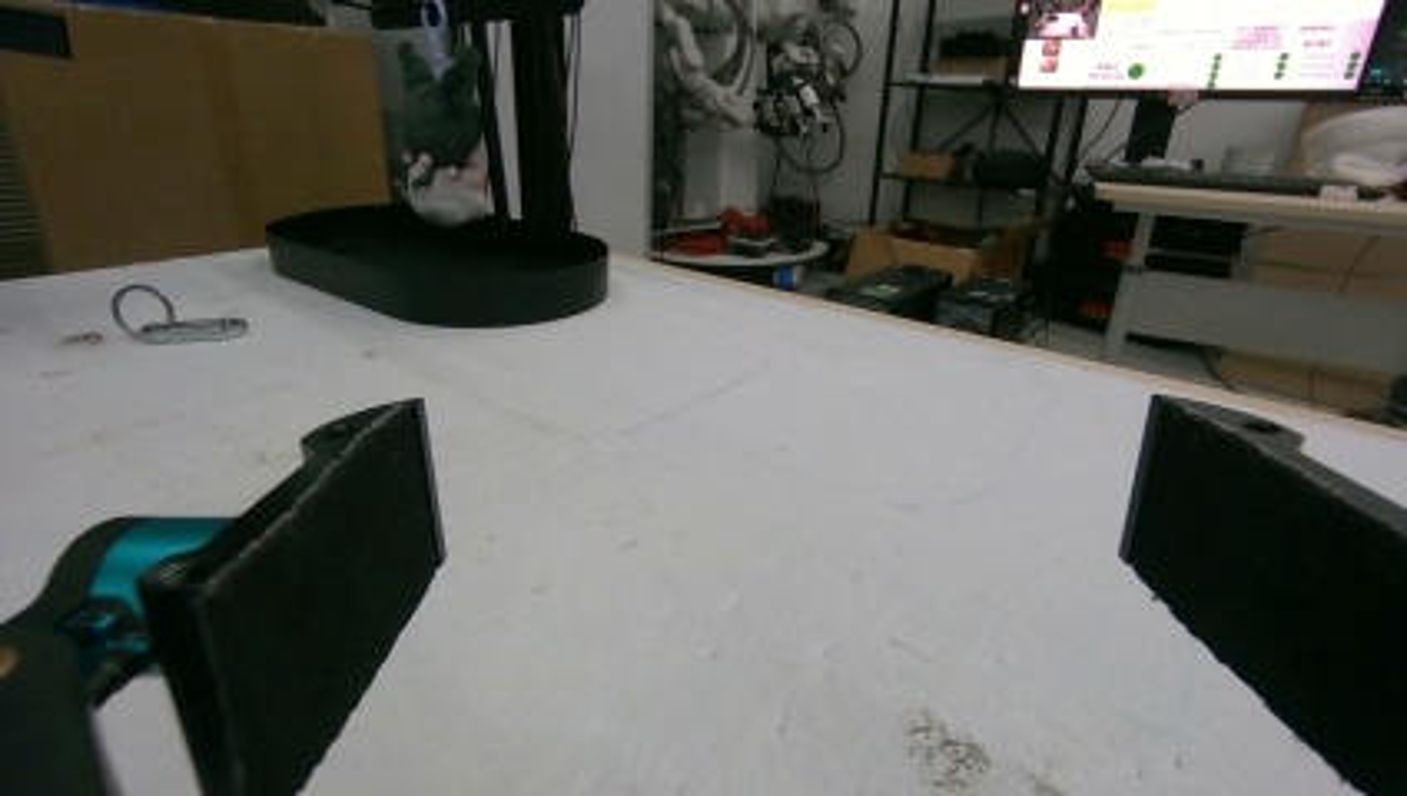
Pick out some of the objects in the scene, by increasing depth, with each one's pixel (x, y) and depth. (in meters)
1. wooden desk: [708, 535]; 0.236 m
2. grey plush toy: [443, 114]; 0.511 m
3. black oval tray: [386, 260]; 0.566 m
4. black keyboard: [1173, 177]; 1.254 m
5. computer monitor: [1110, 48]; 1.427 m
6. wooden desk: [1249, 316]; 1.540 m
7. cardboard box: [154, 134]; 1.581 m
8. cardboard box: [963, 253]; 2.402 m
9. cardboard box: [993, 67]; 2.738 m
10. cardboard box: [910, 164]; 2.924 m

